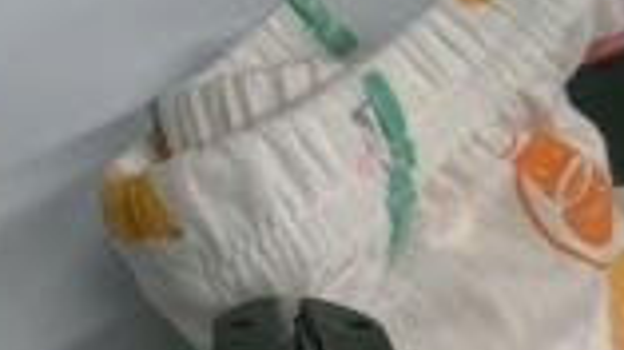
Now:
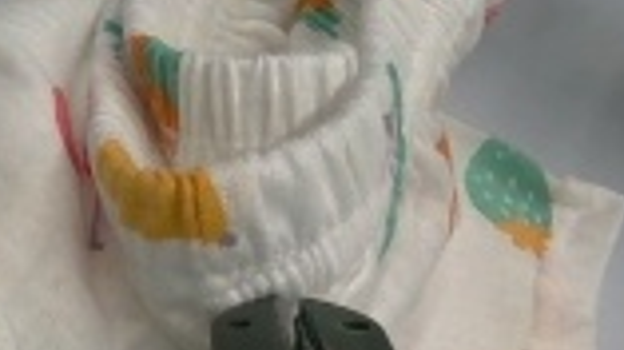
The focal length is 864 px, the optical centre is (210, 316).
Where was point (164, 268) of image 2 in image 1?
moved
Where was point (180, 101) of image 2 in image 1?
moved
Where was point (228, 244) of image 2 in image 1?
moved
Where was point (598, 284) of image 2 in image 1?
out of view
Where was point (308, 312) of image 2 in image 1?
on the gripper
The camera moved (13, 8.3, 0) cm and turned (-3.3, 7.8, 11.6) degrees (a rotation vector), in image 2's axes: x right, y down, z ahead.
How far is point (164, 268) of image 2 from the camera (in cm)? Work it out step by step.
Same point in image 1: it moved, so can't triangulate
Depth by eye ≈ 9.6 cm
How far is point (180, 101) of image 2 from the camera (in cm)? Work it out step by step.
Same point in image 1: it moved, so can't triangulate
Depth by eye ≈ 10.2 cm
